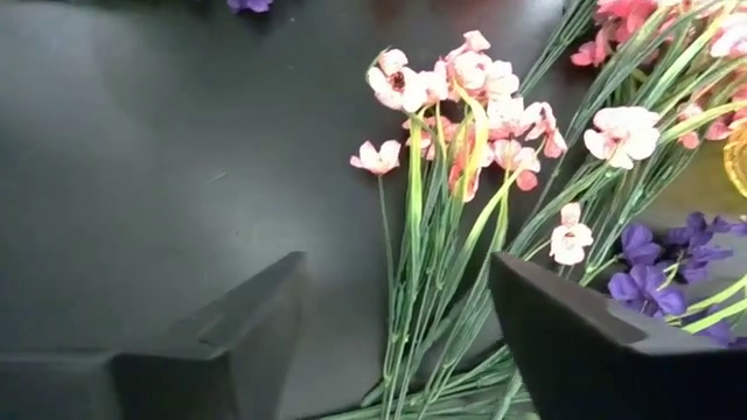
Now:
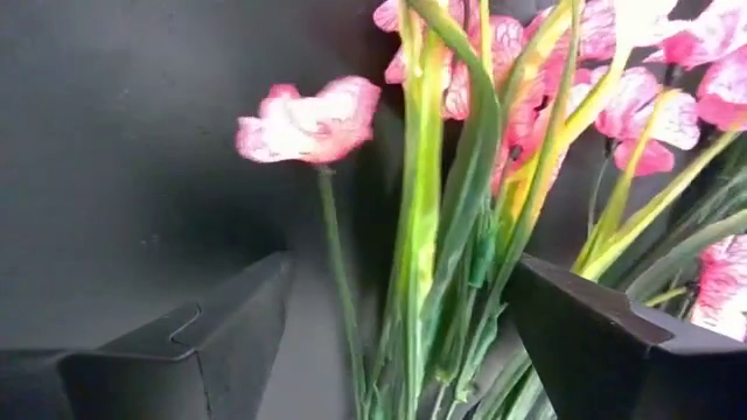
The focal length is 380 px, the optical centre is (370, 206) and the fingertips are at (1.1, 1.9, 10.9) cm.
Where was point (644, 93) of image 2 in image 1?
[517, 149]
